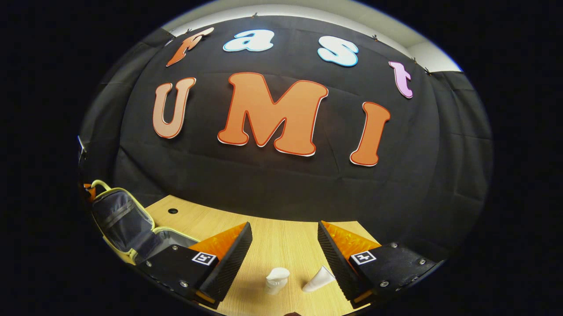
How far apart are point (292, 202) and point (170, 143) in real space, point to point, in centimeters? Leave out the unit.

61.6

Quick one: depth of point (292, 202), in centimeters? Leave out the unit.

57.4

Estimate the camera's range to point (266, 149). Measure in centimeters. Leave out the unit.

48.7

Tell me the distance from the camera to point (336, 164). Measure in centimeters. Leave out the unit.

50.7

Find the distance between point (373, 139) and the camera. Measure in centimeters. Leave out the unit.

47.9

Find the depth of point (283, 167). Measure in centimeters. Leave out the unit.

51.1

Is the camera more than 90 cm away from point (170, 143)? Yes or no?

No.

So how far away from us is point (292, 207) in this picture, in centimeters? Leave out the unit.

58.5

